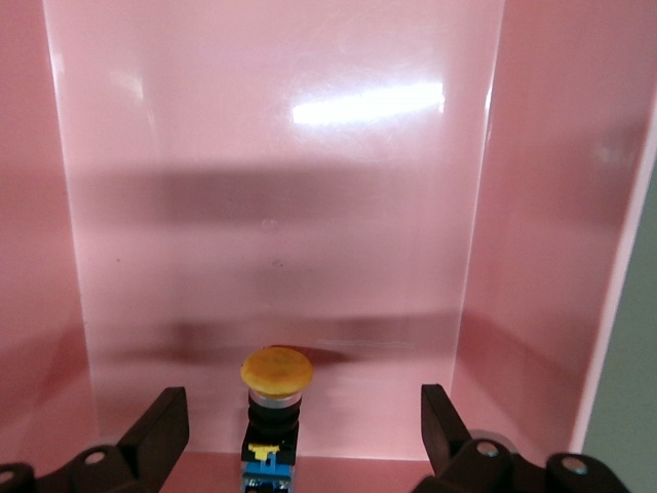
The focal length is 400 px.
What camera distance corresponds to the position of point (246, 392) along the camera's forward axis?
0.800 feet

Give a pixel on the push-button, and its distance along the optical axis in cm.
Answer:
(275, 402), 20.5 cm

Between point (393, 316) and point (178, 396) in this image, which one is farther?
point (393, 316)

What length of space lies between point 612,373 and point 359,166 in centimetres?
19.5

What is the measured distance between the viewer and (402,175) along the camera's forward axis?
20.5 centimetres

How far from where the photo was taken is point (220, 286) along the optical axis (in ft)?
0.736

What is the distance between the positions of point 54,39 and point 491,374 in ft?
0.858

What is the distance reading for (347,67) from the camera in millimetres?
192

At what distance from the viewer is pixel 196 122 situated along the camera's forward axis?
200 mm

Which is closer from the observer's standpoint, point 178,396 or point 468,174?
point 178,396

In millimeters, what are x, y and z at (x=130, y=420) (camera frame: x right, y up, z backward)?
(-127, -110, -250)

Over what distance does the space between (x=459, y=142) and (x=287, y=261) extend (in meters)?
0.109

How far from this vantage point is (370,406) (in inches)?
9.61

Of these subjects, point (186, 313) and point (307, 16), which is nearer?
point (307, 16)

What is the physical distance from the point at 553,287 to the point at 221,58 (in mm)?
177

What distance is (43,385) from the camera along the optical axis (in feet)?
0.690

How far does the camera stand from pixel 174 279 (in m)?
0.224

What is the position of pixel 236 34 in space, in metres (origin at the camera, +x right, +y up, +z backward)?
(-0.045, 0.102, -0.189)
